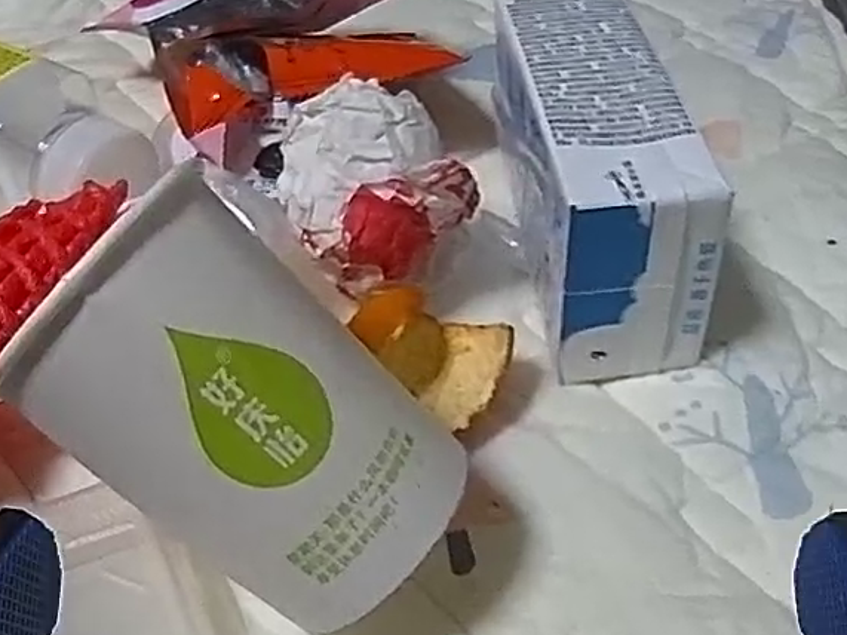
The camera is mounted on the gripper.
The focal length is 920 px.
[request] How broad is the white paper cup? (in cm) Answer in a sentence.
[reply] I'd say 5.0 centimetres.
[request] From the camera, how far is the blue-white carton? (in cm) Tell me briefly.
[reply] Around 20.7 centimetres.
